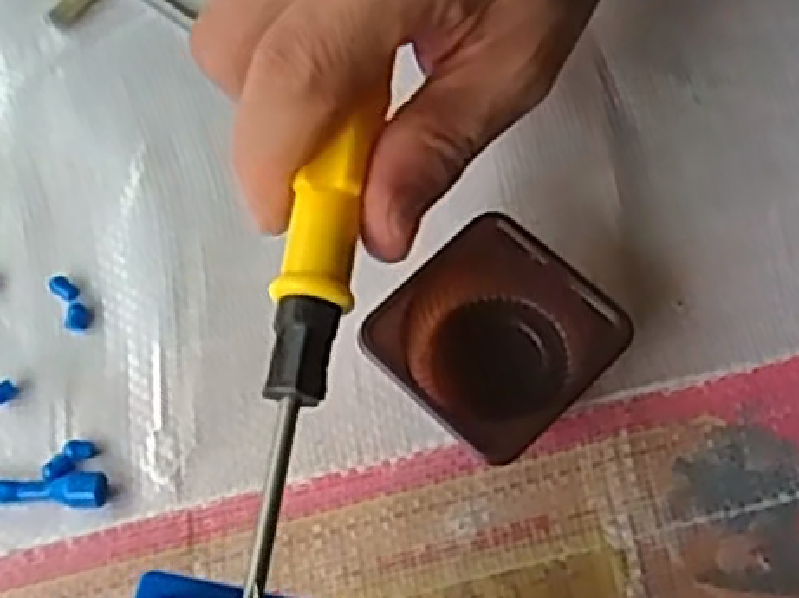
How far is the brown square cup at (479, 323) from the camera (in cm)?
29.4
